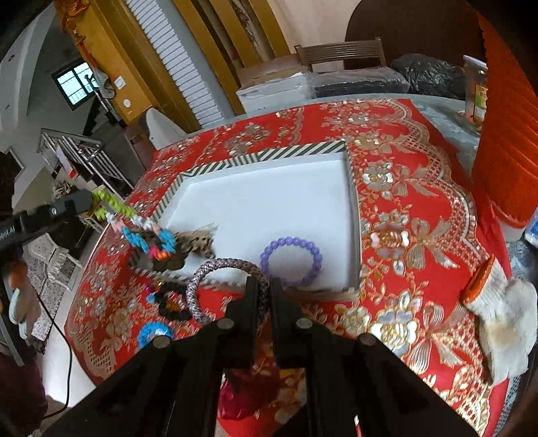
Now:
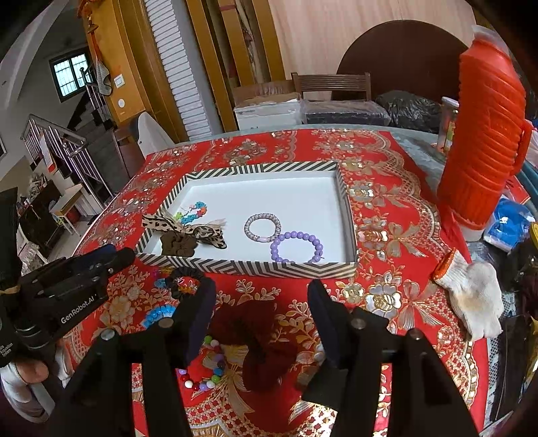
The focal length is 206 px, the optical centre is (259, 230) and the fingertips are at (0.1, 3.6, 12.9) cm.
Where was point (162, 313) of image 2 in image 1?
[154, 330]
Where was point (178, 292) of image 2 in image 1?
[164, 309]
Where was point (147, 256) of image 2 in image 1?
[139, 270]
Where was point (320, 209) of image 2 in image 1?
[325, 202]
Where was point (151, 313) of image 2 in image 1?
[145, 328]
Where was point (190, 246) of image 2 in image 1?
[179, 258]
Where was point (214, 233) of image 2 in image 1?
[200, 243]
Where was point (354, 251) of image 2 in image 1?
[358, 268]
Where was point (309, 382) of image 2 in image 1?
[287, 421]
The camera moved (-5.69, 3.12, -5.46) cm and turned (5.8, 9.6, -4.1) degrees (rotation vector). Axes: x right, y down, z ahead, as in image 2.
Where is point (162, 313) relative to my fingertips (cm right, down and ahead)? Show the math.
Same point in image 1: (154, 330)
Lens distortion: too large to triangulate
Depth by eye ≈ 24.6 cm
Right of the camera ≈ -13.5 cm
Down from the camera ≈ 11.6 cm
From the fingertips = (right, down, depth) − fingertips = (-13.5, 11.6, 24.6) − (0.1, 3.6, 12.9) = (-13.6, 8.0, 11.7) cm
Between the fingers? no
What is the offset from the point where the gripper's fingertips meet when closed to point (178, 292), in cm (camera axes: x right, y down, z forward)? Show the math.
Same point in image 1: (164, 309)
Lens distortion: too large to triangulate
Depth by eye ≈ 24.8 cm
Right of the camera ≈ -10.8 cm
Down from the camera ≈ 8.2 cm
From the fingertips = (right, down, depth) − fingertips = (-10.8, 8.2, 24.8) − (0.1, 3.6, 12.9) = (-10.9, 4.6, 11.9) cm
Between the fingers? no
